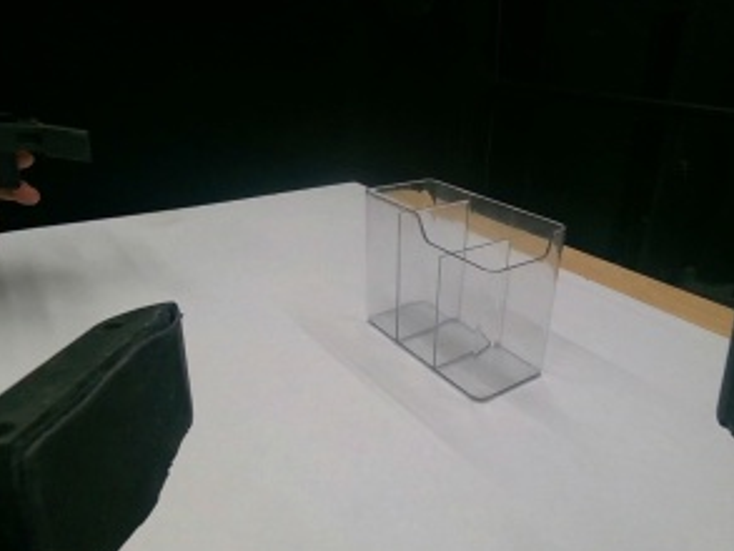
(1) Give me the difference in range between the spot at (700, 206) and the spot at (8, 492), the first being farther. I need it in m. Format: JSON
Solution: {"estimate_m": 1.783}
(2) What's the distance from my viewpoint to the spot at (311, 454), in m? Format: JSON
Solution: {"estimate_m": 0.285}
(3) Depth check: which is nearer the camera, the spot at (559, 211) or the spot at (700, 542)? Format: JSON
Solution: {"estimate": "spot at (700, 542)"}
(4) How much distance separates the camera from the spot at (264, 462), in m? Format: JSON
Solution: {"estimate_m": 0.280}
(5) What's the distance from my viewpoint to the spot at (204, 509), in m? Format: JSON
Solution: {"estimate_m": 0.253}
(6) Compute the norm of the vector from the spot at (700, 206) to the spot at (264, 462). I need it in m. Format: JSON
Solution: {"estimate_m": 2.012}
